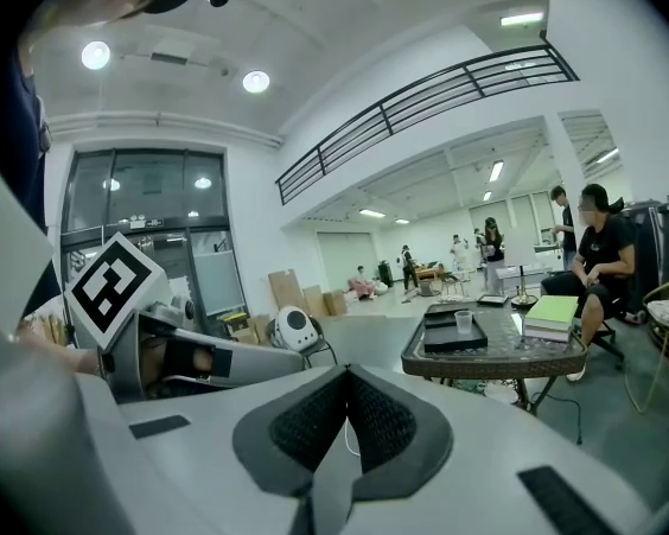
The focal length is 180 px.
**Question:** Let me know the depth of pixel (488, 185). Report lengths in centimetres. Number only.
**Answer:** 373.6

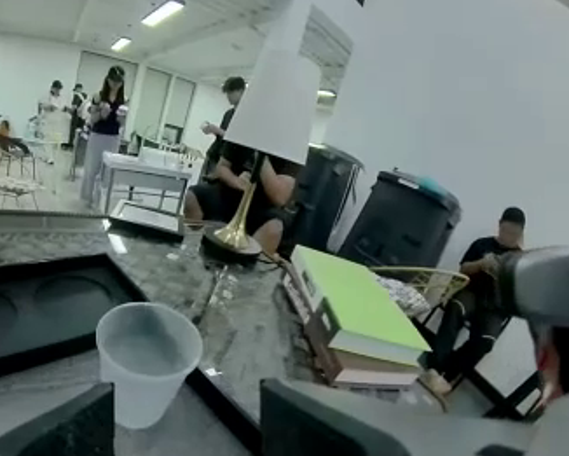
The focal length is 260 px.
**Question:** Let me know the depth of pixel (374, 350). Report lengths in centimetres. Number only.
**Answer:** 33.2

